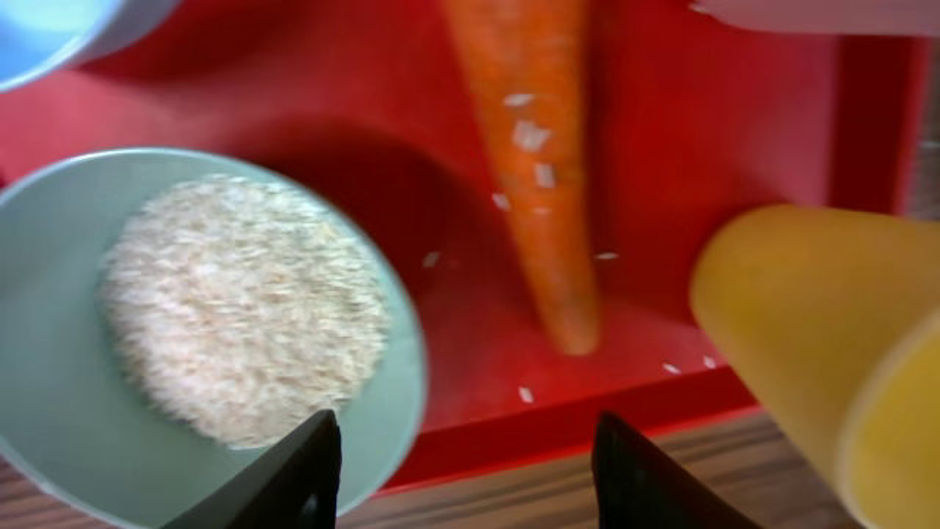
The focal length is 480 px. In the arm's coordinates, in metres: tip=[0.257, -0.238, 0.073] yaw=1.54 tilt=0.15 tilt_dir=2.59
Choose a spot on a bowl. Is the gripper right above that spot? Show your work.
Bowl: pixel (112, 456)
Going straight down, the gripper lands at: (451, 288)
Error right in the image ≈ -0.108 m
Error up in the image ≈ -0.042 m
Image right, in the arm's axes = (cos(yaw), sin(yaw)) = (cos(1.54), sin(1.54)) = (0.031, 1.000)
Image up, in the arm's axes = (-sin(yaw), cos(yaw)) = (-1.000, 0.031)
Move = error right · image right + error up · image up = -0.108 · (0.031, 1.000) + (-0.042) · (-1.000, 0.031) = (0.039, -0.109) m
Goal = tip + move = (0.257, -0.238) + (0.039, -0.109) = (0.296, -0.347) m
Distance to move = √(0.039² + (-0.109)²) = 0.116 m
Lined up (within 0.02 m)? 0.116 ≥ 0.02, so no
